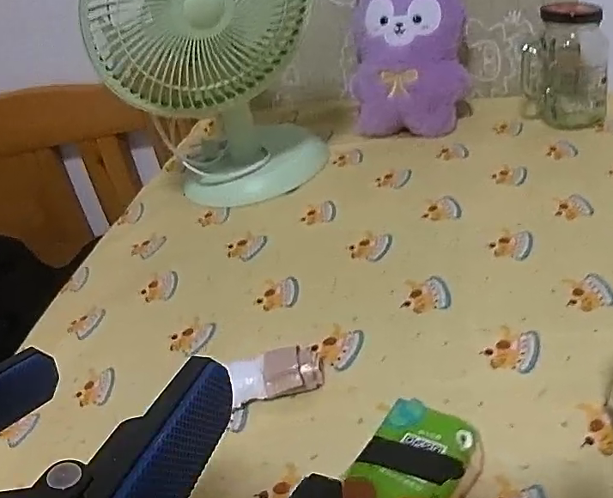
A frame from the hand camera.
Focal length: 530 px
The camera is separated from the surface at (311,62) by 69.4 centimeters.
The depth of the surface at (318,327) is 37.8 centimeters.
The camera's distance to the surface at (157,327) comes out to 41.7 centimeters.
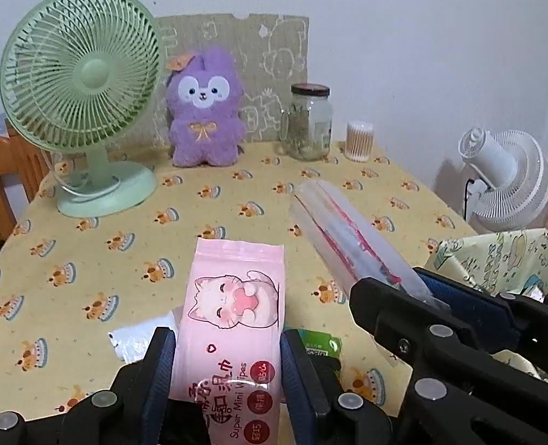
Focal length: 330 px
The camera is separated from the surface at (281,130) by 70.9 centimeters.
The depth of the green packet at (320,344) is 25.2 centimeters.
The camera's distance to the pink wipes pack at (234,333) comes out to 11.6 centimeters.
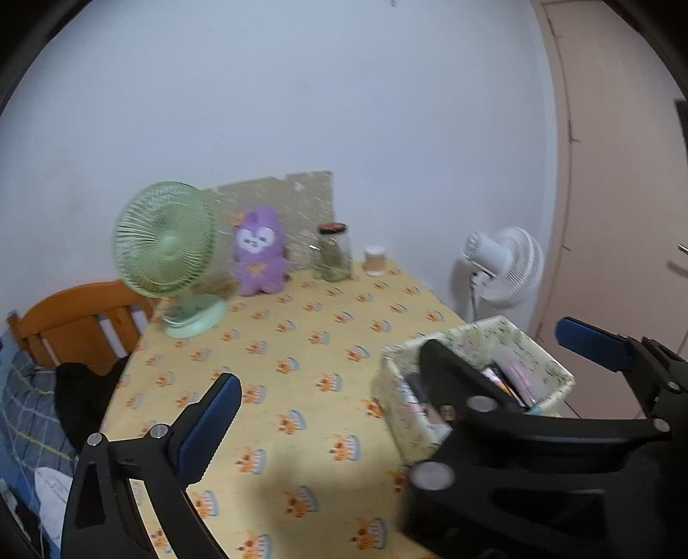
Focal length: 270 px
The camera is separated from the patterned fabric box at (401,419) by 24.8 centimeters.
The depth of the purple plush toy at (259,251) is 60.8 centimeters.
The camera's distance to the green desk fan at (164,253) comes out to 37.3 centimeters.
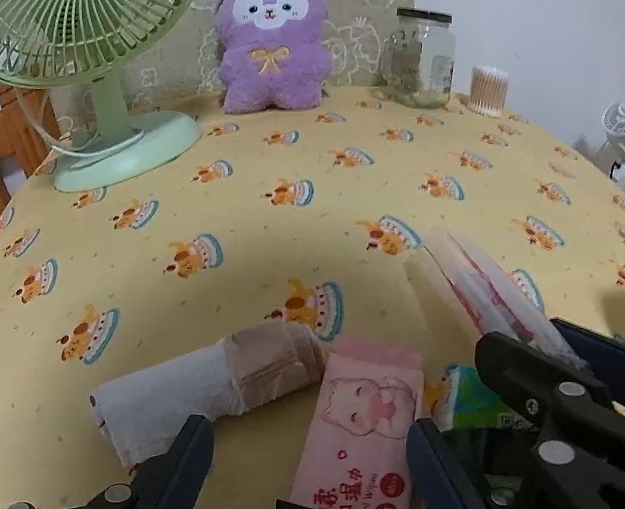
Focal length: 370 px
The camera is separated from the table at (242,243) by 21.7 centimeters.
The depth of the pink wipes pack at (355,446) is 11.1 centimeters.
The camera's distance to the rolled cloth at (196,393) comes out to 12.3 centimeters.
